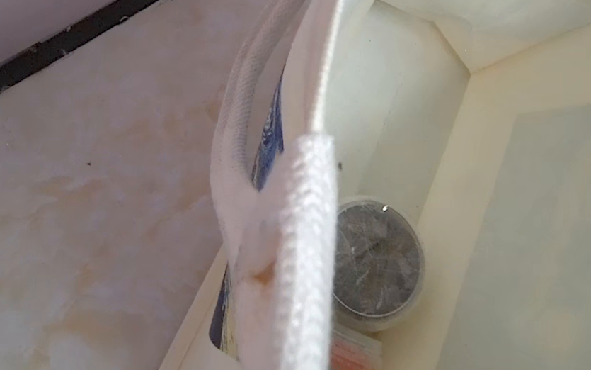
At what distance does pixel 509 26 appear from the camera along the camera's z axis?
329 millimetres

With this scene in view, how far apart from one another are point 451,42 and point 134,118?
10.40 inches

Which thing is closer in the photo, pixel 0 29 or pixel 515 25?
pixel 515 25

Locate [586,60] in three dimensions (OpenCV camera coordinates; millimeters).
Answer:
(187, -76, 299)

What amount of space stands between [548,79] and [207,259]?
0.27m

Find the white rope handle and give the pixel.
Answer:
(301, 277)

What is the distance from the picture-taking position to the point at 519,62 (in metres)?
0.35

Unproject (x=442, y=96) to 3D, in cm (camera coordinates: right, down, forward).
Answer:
(12.1, -7.1, 38.9)

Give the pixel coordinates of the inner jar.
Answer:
[376, 271]

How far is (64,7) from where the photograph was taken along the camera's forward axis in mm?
412

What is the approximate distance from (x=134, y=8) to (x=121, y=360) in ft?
0.95

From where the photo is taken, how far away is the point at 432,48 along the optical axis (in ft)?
1.25

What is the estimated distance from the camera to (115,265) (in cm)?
35.1

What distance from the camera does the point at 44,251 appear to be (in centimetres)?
34.8

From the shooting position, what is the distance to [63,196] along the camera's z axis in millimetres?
362

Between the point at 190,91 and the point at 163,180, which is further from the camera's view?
the point at 190,91

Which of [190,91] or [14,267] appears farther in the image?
[190,91]

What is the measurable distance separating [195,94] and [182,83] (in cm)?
1.5

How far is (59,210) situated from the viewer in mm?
359
